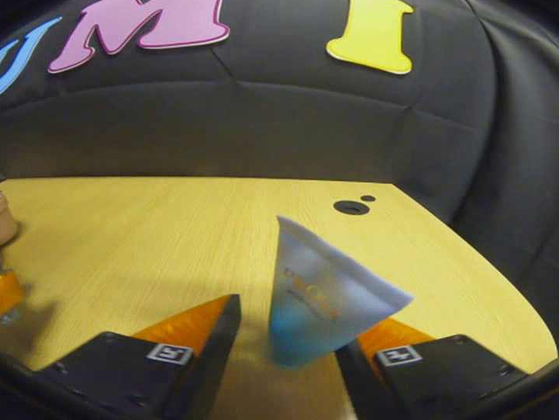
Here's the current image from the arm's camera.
What's the depth of the spot at pixel (263, 50) in this frame? I need it in centimeters. Just the number.
29.5

For my depth test, please say which of the spot at pixel (325, 75) and the spot at pixel (392, 143) is the farther object.
spot at pixel (392, 143)

Estimate depth: the spot at pixel (157, 83). I need it in centimeters. Just the number.
30.8

Find the depth of the spot at pixel (246, 95). I need it in centimeters. Just the number.
35.1

camera to the spot at pixel (380, 61) distance pls
I need it in centimeters. Just the number.
30.7

How far from the camera would you say the spot at pixel (185, 129) is? I need it in centimeters. Just the number.
38.3

